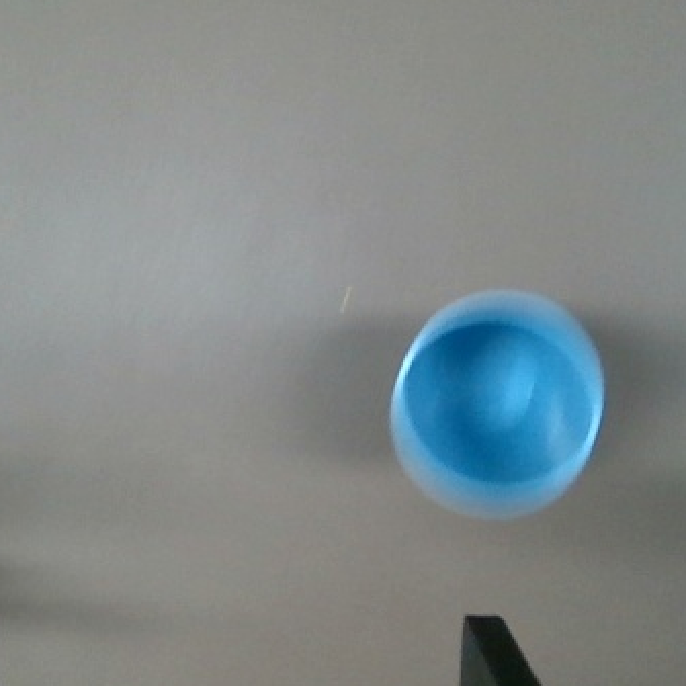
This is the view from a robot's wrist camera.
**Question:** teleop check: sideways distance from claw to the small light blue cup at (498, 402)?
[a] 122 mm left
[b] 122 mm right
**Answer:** b

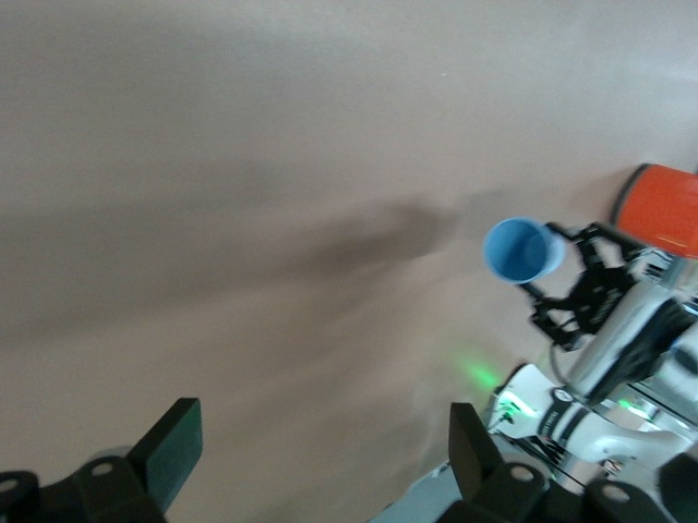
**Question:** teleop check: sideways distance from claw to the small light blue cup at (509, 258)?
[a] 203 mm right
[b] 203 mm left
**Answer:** a

